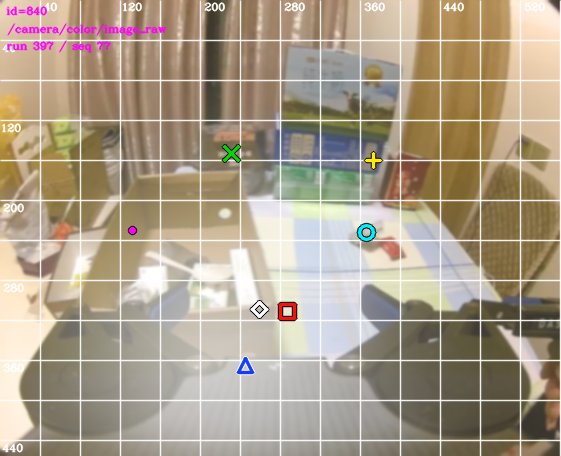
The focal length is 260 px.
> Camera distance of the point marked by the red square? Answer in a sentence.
The point marked by the red square appears at a camera distance of 39.8 cm.
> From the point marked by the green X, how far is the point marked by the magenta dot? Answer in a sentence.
distance from the point marked by the green X to the point marked by the magenta dot is roughly 30.5 cm
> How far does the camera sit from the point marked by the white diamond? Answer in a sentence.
The point marked by the white diamond lies at roughly 24.1 cm from the camera.
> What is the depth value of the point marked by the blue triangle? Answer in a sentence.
In camera coordinates, the point marked by the blue triangle has a depth of 5.9 cm.
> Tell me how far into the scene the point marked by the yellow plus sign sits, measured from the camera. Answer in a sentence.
The point marked by the yellow plus sign lies at roughly 63.4 cm from the camera.
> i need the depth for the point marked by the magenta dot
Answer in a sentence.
The point marked by the magenta dot is at a depth of 42.9 cm.
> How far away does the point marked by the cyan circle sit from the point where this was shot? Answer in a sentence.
The distance from the camera to the point marked by the cyan circle is 51.0 cm.
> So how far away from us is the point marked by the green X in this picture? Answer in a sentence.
The z-distance from the camera to the point marked by the green X is 61.4 cm.
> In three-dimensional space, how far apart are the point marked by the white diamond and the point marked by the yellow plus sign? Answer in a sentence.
The vector from the point marked by the white diamond to the point marked by the yellow plus sign has a length of 53.5 cm.
